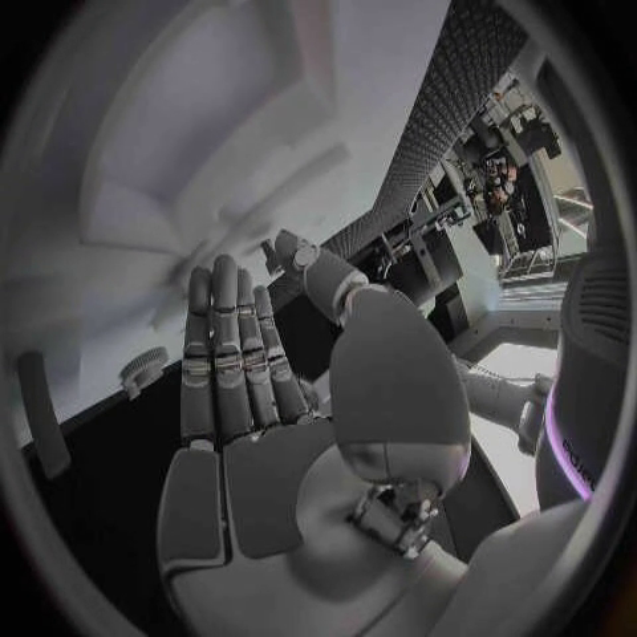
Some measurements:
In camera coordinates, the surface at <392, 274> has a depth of 1136 millimeters.
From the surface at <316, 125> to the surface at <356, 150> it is 46 millimeters.
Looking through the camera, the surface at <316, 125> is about 62 millimeters away.
